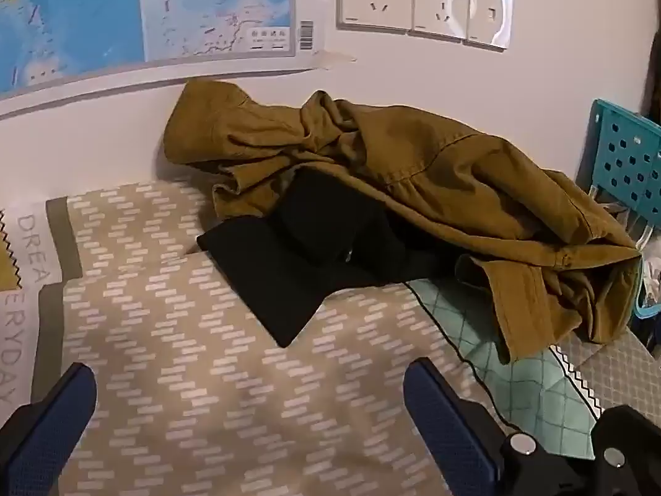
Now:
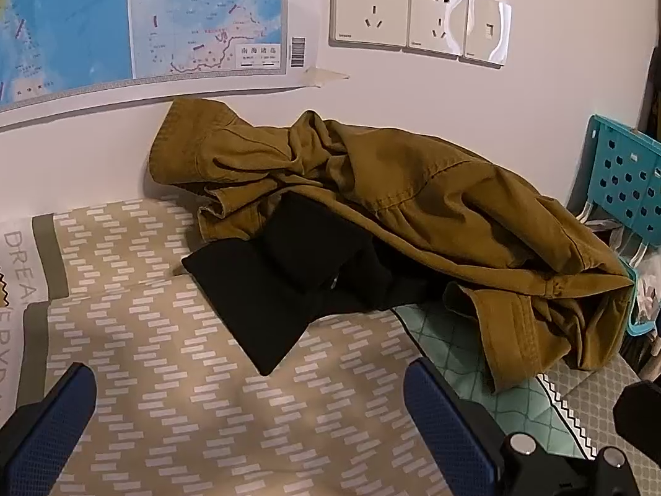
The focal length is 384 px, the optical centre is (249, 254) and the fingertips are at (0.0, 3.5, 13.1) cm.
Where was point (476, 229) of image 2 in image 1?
[485, 200]
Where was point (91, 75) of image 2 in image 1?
[104, 59]
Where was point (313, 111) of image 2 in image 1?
[323, 91]
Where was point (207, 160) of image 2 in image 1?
[222, 137]
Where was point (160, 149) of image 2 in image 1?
[174, 129]
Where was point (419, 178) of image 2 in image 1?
[429, 152]
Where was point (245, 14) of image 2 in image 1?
out of view
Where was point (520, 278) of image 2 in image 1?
[530, 248]
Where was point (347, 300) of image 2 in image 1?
[362, 275]
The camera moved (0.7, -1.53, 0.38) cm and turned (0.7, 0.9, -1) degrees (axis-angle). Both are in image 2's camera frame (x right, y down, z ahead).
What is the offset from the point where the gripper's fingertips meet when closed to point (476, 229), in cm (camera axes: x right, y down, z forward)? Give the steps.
In image 1: (485, 200)
Lens distortion: too large to triangulate
Depth ≈ 23.4 cm
Right of the camera ≈ 15.8 cm
Down from the camera ≈ -1.7 cm
Offset = (right, down, depth) − fingertips = (15.8, -1.7, 23.4) − (0.0, 3.5, 13.1) = (15.8, -5.2, 10.3) cm
Between the fingers? no
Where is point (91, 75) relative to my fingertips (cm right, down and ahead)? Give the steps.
In image 1: (104, 59)
Lens distortion: too large to triangulate
Depth ≈ 26.2 cm
Right of the camera ≈ -12.5 cm
Down from the camera ≈ -14.1 cm
Offset = (right, down, depth) − fingertips = (-12.5, -14.1, 26.2) − (0.0, 3.5, 13.1) = (-12.5, -17.6, 13.1) cm
Between the fingers? no
